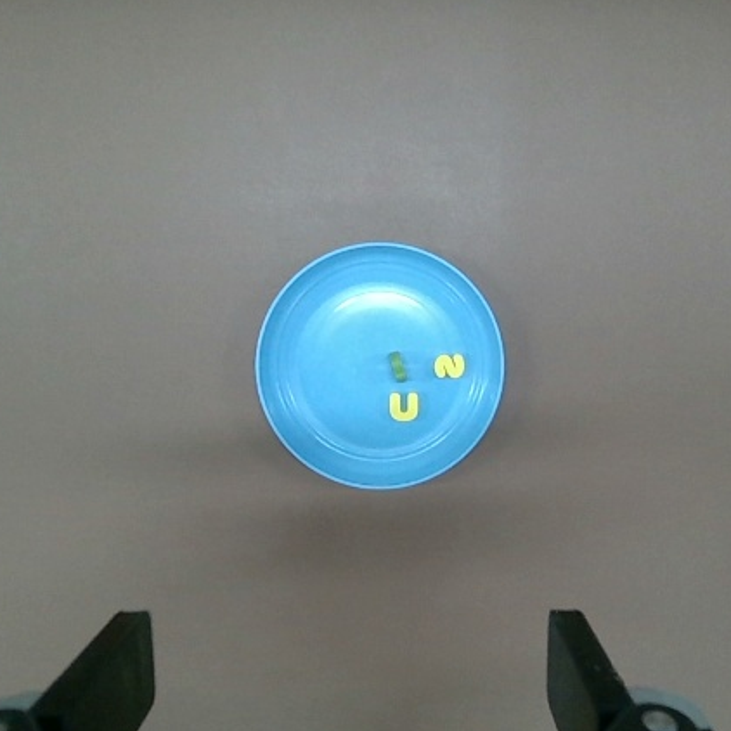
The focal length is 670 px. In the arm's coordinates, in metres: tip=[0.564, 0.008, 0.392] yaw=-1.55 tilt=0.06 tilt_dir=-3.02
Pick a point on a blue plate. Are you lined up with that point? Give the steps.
Blue plate: at (380, 355)
Going straight down, the gripper lands at: (380, 378)
Gap right in the image ≈ 0.000 m
Gap up in the image ≈ 0.018 m
Image right, in the arm's axes = (cos(yaw), sin(yaw)) = (cos(-1.55), sin(-1.55)) = (0.021, -1.000)
Image up, in the arm's axes = (-sin(yaw), cos(yaw)) = (1.000, 0.021)
Move = gap right * image right + gap up * image up = 0.000 * (0.021, -1.000) + 0.018 * (1.000, 0.021) = (0.018, 0.000) m
New position = tip + move = (0.564, 0.008) + (0.018, 0.000) = (0.582, 0.008) m
Length of the move = sqrt(0.018^2 + 0.000^2) = 0.018 m
Lined up (within 0.02 m)? 0.018 < 0.02, so yes
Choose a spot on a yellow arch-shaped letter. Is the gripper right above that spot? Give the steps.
Yellow arch-shaped letter: at (411, 411)
Going straight down, the gripper lands at: (380, 378)
Gap right in the image ≈ 0.025 m
Gap up in the image ≈ -0.028 m
Image right, in the arm's axes = (cos(yaw), sin(yaw)) = (cos(-1.55), sin(-1.55)) = (0.021, -1.000)
Image up, in the arm's axes = (-sin(yaw), cos(yaw)) = (1.000, 0.021)
Move = gap right * image right + gap up * image up = 0.025 * (0.021, -1.000) + (-0.028) * (1.000, 0.021) = (-0.027, -0.026) m
New position = tip + move = (0.564, 0.008) + (-0.027, -0.026) = (0.537, -0.018) m
Length of the move = sqrt((-0.027)^2 + (-0.026)^2) = 0.037 m
Lined up (within 0.02 m)? 0.037 >= 0.02, so no
